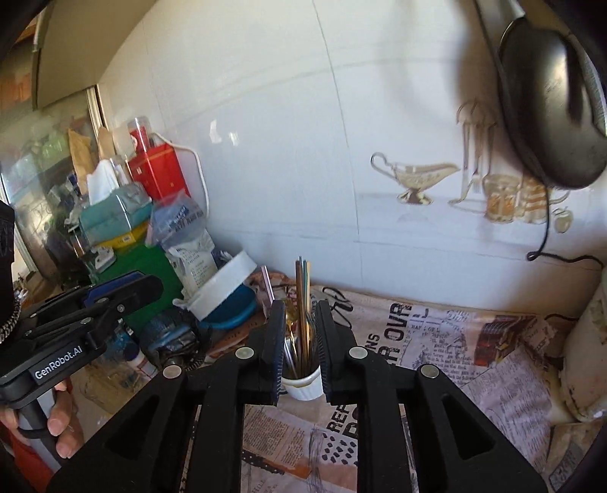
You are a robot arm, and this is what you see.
**I'm trying to tell which is farther from the camera, the utensils @ (302,300) or the spot at pixel (354,248).**
The spot at pixel (354,248).

**Tell me the depth offset from the spot at pixel (428,229) to the spot at pixel (341,228).**
Estimated 8 cm.

**the camera and the spot at pixel (317,191) less than 100 cm apart? Yes or no?**
yes

**How far off is the spot at pixel (497,243) from the utensils @ (302,300)?**
~34 cm

